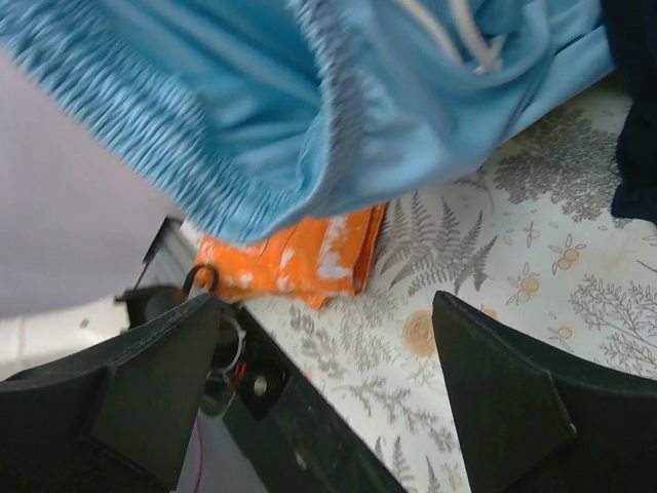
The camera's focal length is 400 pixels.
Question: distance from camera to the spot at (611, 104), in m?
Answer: Measured from the camera, the spot at (611, 104) is 0.313 m away.

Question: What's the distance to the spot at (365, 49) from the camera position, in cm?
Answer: The spot at (365, 49) is at a depth of 16.2 cm.

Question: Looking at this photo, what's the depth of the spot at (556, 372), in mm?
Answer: Relative to the camera, the spot at (556, 372) sits at a depth of 77 mm.

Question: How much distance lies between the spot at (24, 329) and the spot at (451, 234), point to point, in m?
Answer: The spot at (451, 234) lies at a distance from the spot at (24, 329) of about 0.393 m.

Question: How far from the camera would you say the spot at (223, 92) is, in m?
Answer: The distance from the camera to the spot at (223, 92) is 0.186 m.

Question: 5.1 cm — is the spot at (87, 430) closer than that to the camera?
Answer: no

